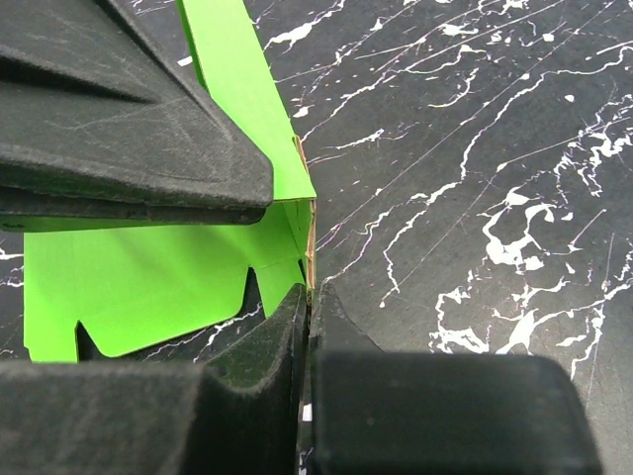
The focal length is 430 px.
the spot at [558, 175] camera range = 205 millimetres
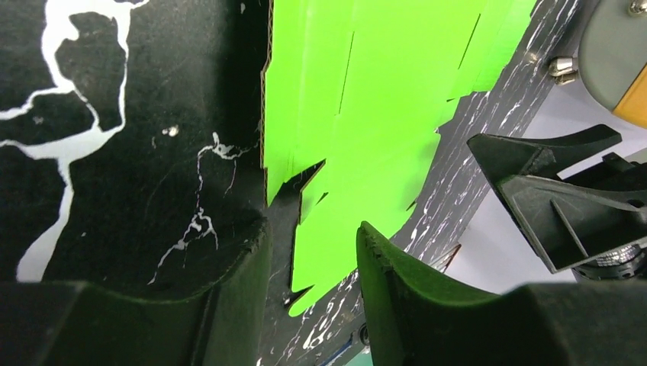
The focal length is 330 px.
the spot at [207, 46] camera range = 89 millimetres
